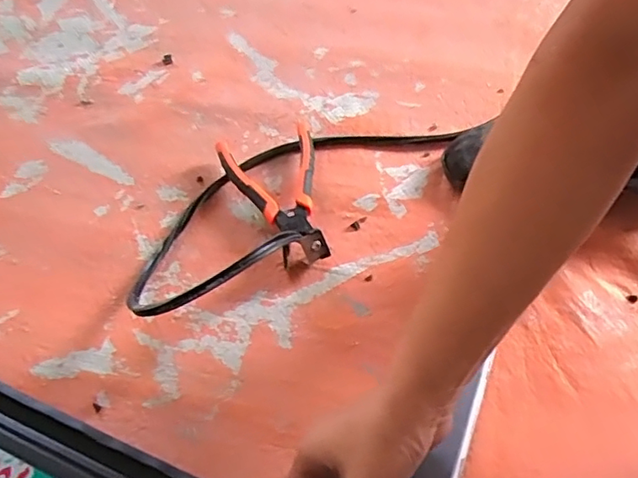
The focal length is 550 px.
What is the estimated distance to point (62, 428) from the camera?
392 mm

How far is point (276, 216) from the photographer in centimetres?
51.2

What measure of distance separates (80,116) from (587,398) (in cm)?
58.5

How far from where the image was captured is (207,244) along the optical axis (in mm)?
517

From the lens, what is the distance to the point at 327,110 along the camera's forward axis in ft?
2.04

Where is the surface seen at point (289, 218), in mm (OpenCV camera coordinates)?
(-27, -19, 506)

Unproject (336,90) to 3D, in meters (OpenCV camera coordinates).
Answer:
(0.020, -0.174, 0.641)

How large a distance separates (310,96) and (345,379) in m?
0.34

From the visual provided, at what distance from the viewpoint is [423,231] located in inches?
20.54

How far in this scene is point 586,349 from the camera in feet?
1.47

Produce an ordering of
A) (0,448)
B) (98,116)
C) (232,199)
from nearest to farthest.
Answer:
(0,448) → (232,199) → (98,116)

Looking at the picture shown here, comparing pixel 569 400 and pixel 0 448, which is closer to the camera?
pixel 0 448

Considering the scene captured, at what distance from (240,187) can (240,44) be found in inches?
9.64

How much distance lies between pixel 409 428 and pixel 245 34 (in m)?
0.55

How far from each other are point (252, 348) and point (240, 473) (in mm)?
97

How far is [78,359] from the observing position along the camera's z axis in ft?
1.51

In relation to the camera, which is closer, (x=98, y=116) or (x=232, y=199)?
(x=232, y=199)

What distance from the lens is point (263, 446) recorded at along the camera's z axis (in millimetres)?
414

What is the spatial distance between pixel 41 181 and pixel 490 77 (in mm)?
511

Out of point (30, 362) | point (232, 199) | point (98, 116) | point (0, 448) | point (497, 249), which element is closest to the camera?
point (497, 249)

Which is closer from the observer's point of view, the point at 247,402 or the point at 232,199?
the point at 247,402

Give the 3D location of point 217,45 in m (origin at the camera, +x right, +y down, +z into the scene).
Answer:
(-0.126, -0.242, 0.685)

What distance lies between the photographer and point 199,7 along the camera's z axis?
0.74 m
